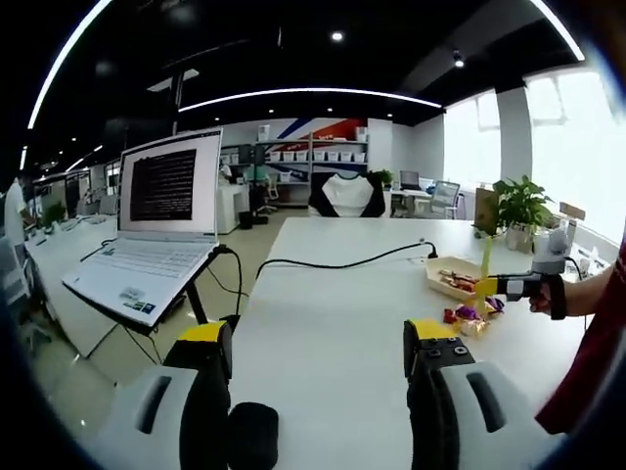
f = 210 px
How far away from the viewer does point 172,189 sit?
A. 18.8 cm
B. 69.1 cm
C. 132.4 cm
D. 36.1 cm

D.

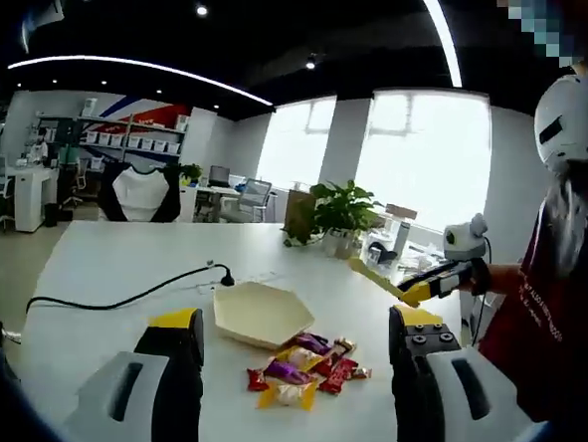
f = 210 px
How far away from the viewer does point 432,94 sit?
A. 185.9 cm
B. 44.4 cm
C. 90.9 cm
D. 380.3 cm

A.

